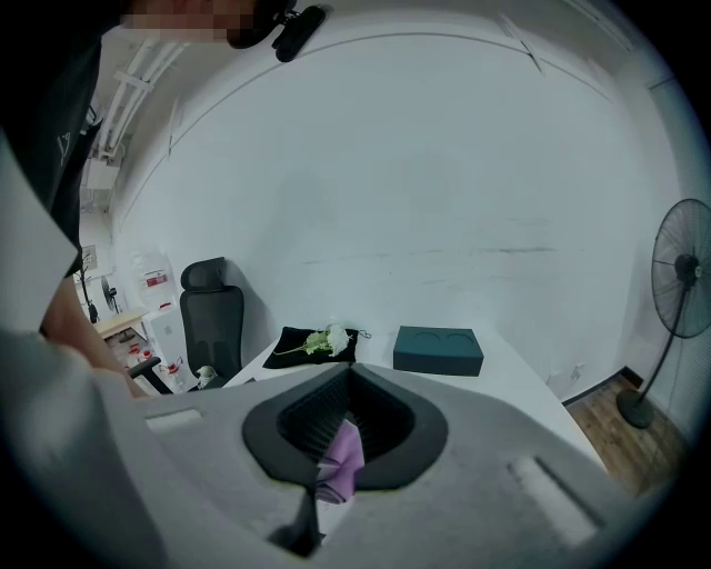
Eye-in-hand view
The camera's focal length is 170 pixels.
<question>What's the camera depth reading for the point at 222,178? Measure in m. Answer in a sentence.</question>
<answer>The camera is 0.635m from the point at 222,178.</answer>
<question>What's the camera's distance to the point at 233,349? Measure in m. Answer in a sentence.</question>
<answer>I'd say 0.693m.</answer>
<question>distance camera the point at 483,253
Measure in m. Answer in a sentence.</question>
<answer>The point at 483,253 sits about 0.490m away.</answer>
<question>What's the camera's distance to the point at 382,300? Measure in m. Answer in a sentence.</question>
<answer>That's 0.610m.</answer>
